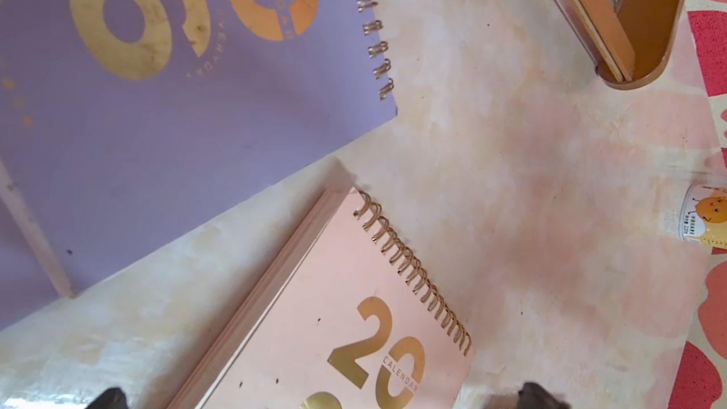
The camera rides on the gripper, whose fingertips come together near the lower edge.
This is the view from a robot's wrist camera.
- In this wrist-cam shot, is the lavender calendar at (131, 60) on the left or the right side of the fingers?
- For the lavender calendar at (131, 60), it's left.
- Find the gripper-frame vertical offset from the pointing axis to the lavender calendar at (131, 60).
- 7.0 centimeters up in the wrist view.
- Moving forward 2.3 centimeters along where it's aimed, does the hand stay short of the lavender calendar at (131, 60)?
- Yep.
